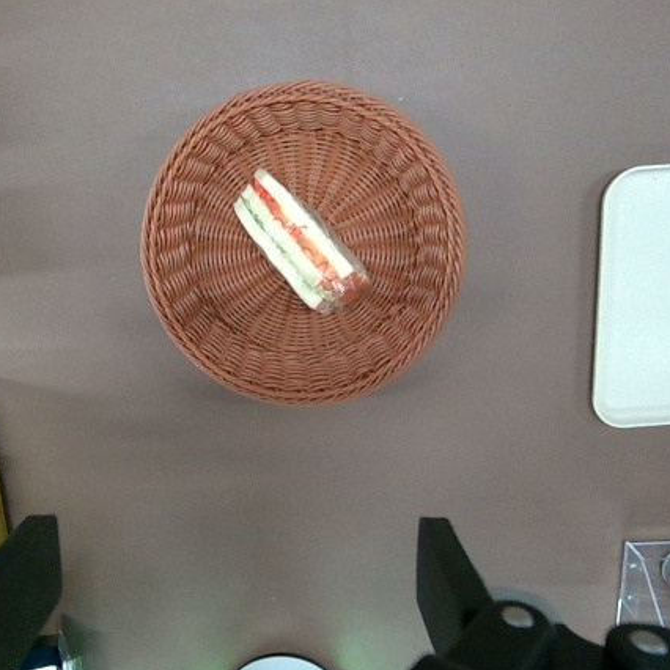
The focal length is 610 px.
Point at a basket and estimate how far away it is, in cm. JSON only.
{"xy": [345, 153], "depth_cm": 56.8}
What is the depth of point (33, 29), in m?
0.562
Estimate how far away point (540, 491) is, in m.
0.667
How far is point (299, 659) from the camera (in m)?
0.707
